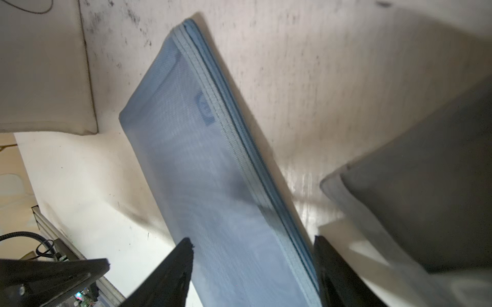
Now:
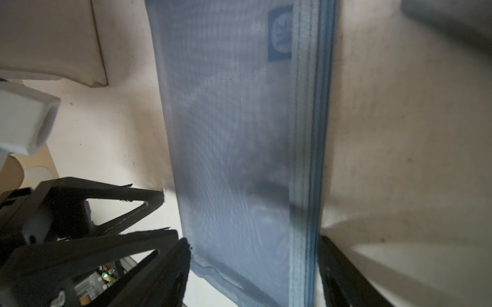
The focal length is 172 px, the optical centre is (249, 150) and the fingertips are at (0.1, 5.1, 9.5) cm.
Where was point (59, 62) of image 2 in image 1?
[52, 117]
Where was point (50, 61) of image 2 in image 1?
[43, 117]
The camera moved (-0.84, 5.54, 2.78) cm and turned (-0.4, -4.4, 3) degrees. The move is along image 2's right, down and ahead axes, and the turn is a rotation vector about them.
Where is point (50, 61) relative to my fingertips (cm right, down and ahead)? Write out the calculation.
In image 1: (43, 117)
Lens distortion: small
Corrected for the turn = (43, 117) rotated by (0.4, 4.4, -3) degrees = (71, 128)
Disparity in y = 128 - 61 = 67 px
Pixels from centre = 128 - 150 = -22 px
Depth = (focal length * move down - pixels from centre * move ahead) / disparity = (172 * 5.54 - (-22) * 2.78) / 67 = (952.88 - (-61.16)) / 67 = 1014.04 / 67 = 15.1 cm
Right of the camera: about -17.6 cm
Down from the camera: about -7.3 cm
Offset = (right, down, depth) - fingertips = (-17.6, -7.3, 15.1) - (0.1, 5.1, 9.5) = (-17.7, -12.4, 5.6) cm
Would the fingertips close on that exact spot? no
